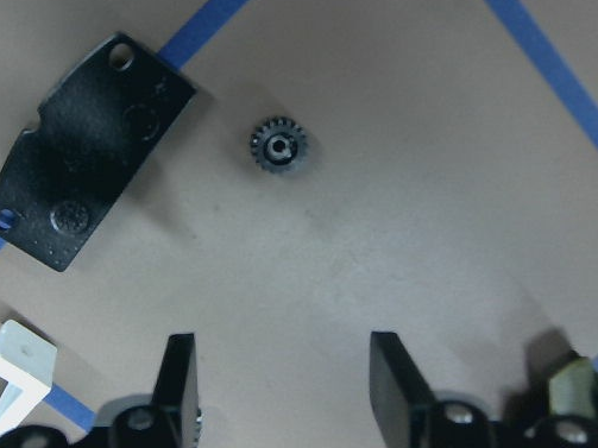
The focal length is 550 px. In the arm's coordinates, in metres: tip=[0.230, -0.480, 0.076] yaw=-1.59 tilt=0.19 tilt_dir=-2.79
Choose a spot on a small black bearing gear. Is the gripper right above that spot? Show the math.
Small black bearing gear: pixel (277, 142)
Going straight down, the gripper lands at: (256, 249)
Offset right in the picture: about 0.008 m
Offset up in the picture: about 0.048 m
Picture right, in the arm's axes = (cos(yaw), sin(yaw)) = (cos(-1.59), sin(-1.59)) = (-0.019, -1.000)
Picture up, in the arm's axes = (-sin(yaw), cos(yaw)) = (1.000, -0.019)
Move = offset right * picture right + offset up * picture up = 0.008 * (-0.019, -1.000) + 0.048 * (1.000, -0.019) = (0.048, -0.009) m
Target = tip + move = (0.230, -0.480) + (0.048, -0.009) = (0.278, -0.489) m
Distance to move = sqrt(0.048^2 + (-0.009)^2) = 0.049 m
Lined up (within 0.02 m)? 0.049 >= 0.02, so no
